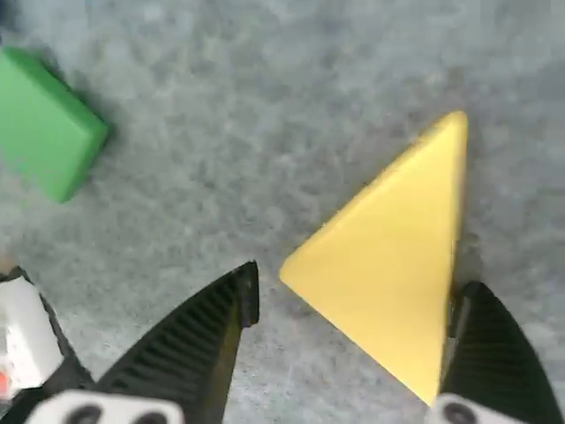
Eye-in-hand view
What's the distance from my viewpoint to the yellow triangle at (389, 257)? Answer in a sentence.
Answer: The yellow triangle at (389, 257) appears at a camera distance of 10.8 centimetres.
What is the depth value of the green square at (46, 124)? Answer in a sentence.
Answer: In this image, the depth of the green square at (46, 124) is roughly 11.9 centimetres.
Can you measure the green square at (46, 124) to the yellow triangle at (389, 257)? Answer in a sentence.
Answer: Going straight from the green square at (46, 124) to the yellow triangle at (389, 257) covers 10.7 centimetres.
Depth of the surface at (8, 355) minus depth of the surface at (110, 71)? Answer in a sentence.
Answer: The surface at (8, 355) sits deeper in the scene than the surface at (110, 71), by 6.3 centimetres.
Looking at this photo, what's the depth of the surface at (214, 16)? Answer in a sentence.
Answer: The depth of the surface at (214, 16) is 10.1 centimetres.
Estimate, in the real 3D scene, the distance from the surface at (110, 71) to the surface at (473, 285). Answer in a sentence.
Answer: Measured point to point, the surface at (110, 71) and the surface at (473, 285) are 12.0 centimetres apart.
